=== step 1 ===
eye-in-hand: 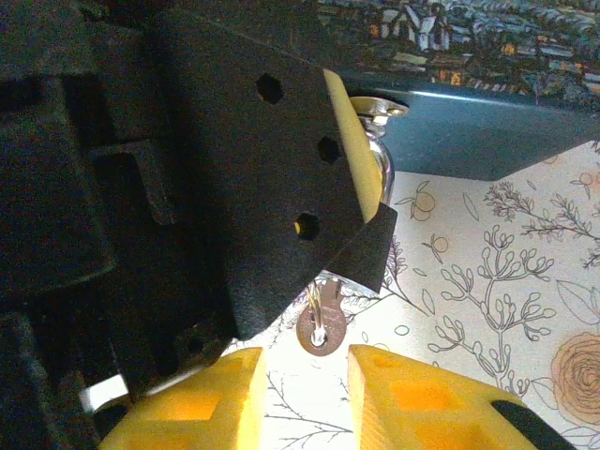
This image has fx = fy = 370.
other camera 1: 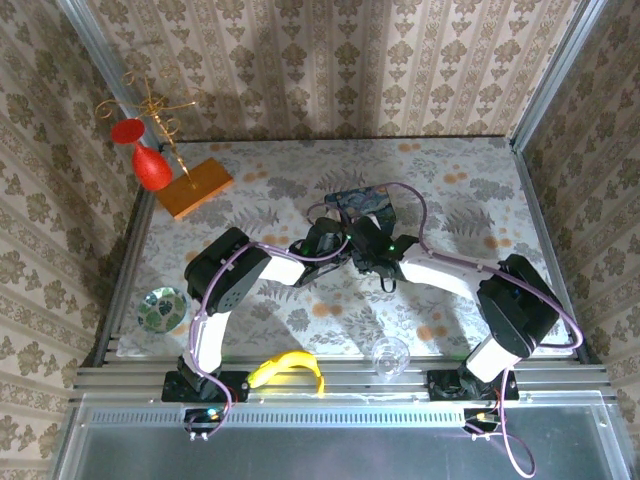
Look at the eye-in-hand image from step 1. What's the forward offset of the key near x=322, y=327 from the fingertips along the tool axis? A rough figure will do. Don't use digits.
fifty-two millimetres
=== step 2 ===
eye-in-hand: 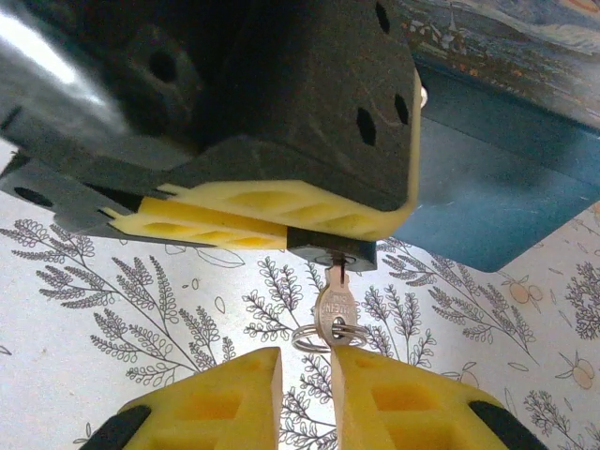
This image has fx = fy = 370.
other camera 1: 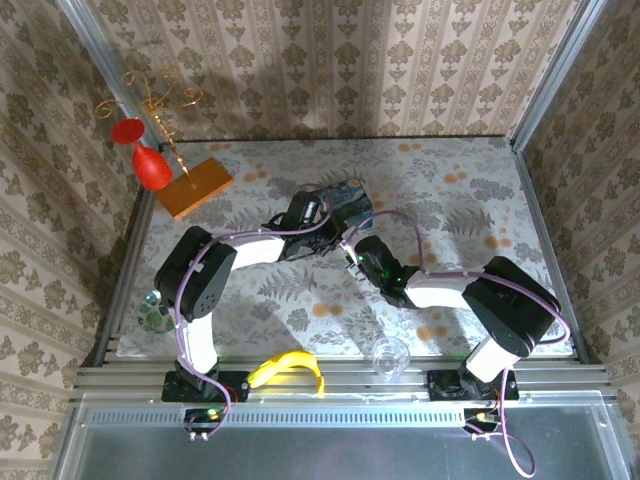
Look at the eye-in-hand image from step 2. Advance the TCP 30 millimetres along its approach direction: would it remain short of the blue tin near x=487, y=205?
yes
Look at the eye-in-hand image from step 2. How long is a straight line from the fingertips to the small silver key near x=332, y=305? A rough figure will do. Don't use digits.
seventeen millimetres
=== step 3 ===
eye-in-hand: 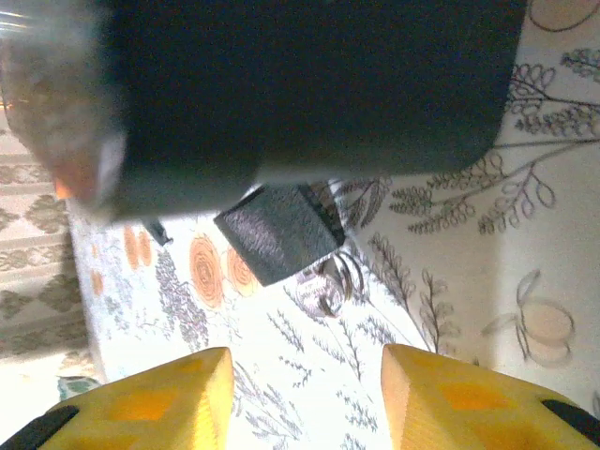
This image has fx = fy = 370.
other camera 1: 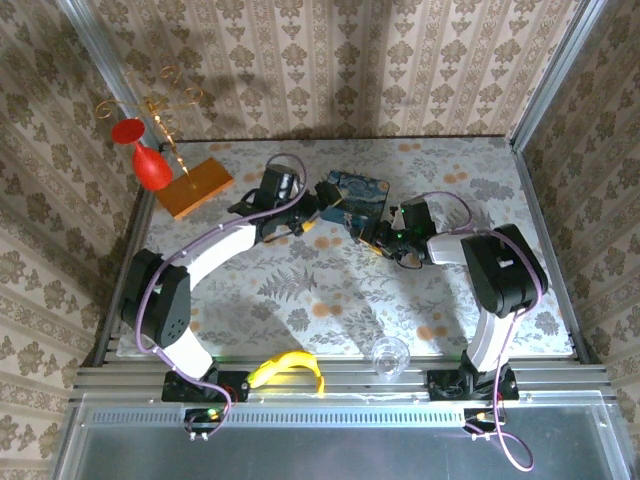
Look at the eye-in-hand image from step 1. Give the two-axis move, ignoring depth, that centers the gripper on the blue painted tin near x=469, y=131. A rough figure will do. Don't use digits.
fifty-one millimetres to the right and fifty millimetres up
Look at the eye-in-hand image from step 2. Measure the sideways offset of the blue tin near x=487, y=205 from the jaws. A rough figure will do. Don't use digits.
sixty-eight millimetres to the right
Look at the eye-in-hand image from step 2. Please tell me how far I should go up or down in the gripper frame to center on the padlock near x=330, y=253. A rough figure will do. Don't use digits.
twenty-seven millimetres up
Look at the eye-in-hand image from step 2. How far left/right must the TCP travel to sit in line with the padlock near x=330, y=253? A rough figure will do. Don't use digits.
six millimetres to the right
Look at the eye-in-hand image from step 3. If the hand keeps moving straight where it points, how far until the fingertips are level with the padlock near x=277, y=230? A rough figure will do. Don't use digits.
twenty-eight millimetres
